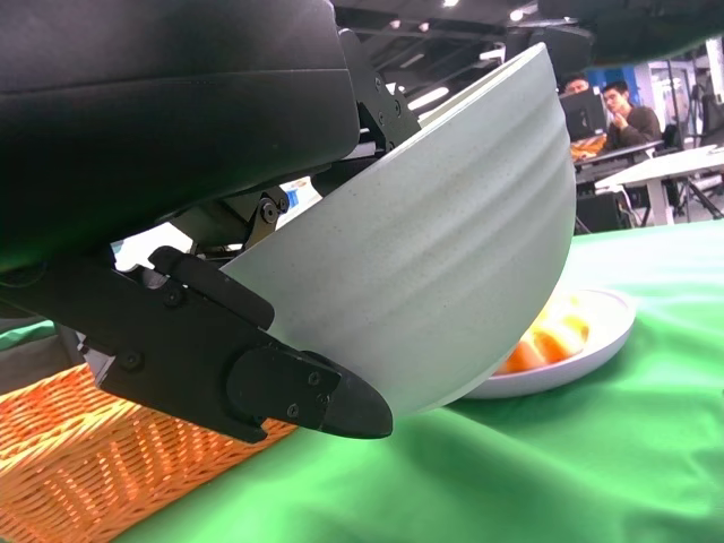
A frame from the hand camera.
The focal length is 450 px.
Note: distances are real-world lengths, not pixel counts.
The Euclidean distance from pixel (605, 422) to pixel (621, 132) measures 397.8 centimetres.
The real-world distance between pixel (677, 250) and pixel (543, 474) is approximately 43.1 centimetres.
Looking through the camera, pixel (111, 398) is about 39.3 centimetres away.
Looking through the camera, pixel (543, 474) is about 21.2 centimetres away.
Of pixel (677, 250) and pixel (634, 143), the shallower in depth is pixel (677, 250).
The camera sees pixel (605, 422) at a depth of 24.4 centimetres.
When pixel (621, 132) and pixel (89, 466) are compared by distance to the camera, the closer is pixel (89, 466).
